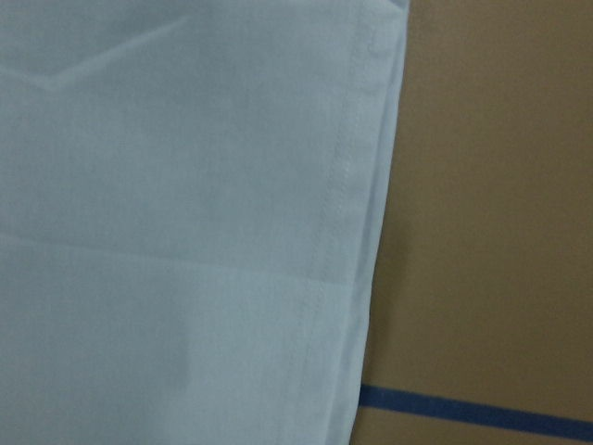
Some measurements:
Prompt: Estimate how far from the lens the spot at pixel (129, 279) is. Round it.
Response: 17cm

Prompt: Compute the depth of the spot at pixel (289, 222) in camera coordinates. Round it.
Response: 18cm

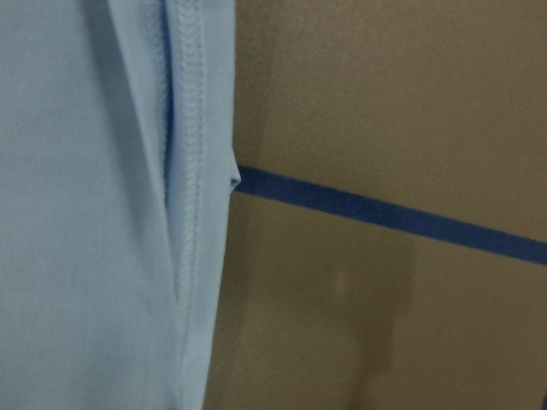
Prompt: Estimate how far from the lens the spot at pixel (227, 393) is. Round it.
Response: 15cm

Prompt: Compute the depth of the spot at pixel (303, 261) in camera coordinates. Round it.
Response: 16cm

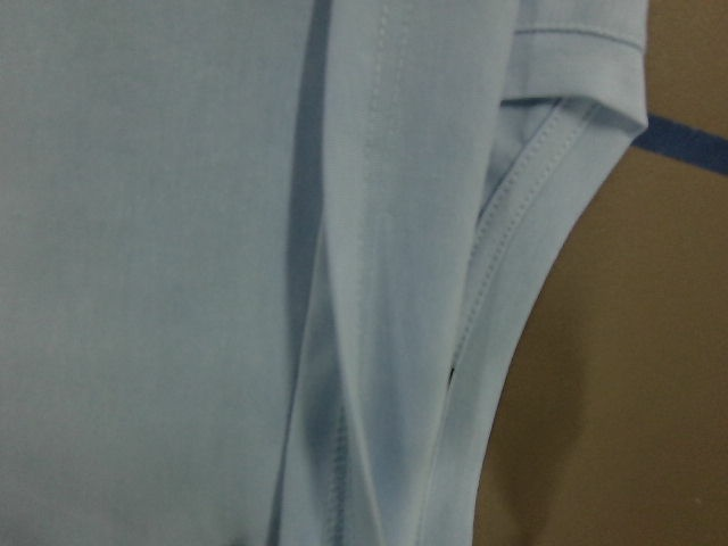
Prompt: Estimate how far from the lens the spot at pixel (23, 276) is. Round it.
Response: 13cm

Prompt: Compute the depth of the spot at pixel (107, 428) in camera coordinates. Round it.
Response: 13cm

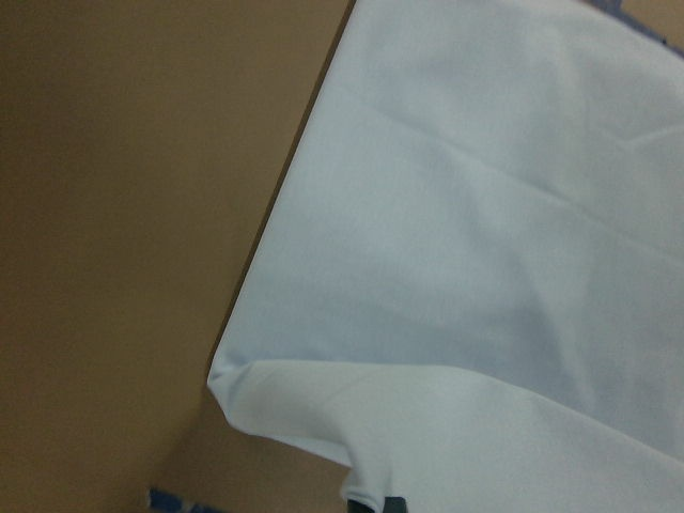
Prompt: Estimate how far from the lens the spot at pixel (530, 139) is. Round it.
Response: 33cm

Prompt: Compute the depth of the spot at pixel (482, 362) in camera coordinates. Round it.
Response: 32cm

